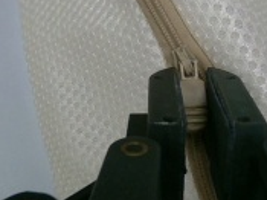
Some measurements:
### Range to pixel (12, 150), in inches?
6.2in

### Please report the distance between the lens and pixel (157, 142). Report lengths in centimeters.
7.3cm

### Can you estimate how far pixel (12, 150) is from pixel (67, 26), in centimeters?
6.3cm

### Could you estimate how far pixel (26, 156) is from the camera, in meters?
0.157m

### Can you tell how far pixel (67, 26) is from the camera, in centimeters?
13.4cm

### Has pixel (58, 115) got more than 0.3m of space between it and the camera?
No

